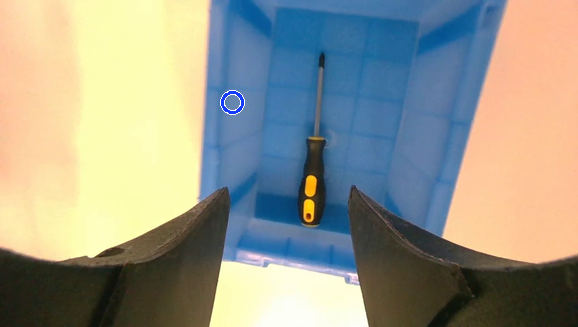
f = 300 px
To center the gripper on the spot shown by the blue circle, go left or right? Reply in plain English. The side of the gripper that the spot shown by the blue circle is on is the left.
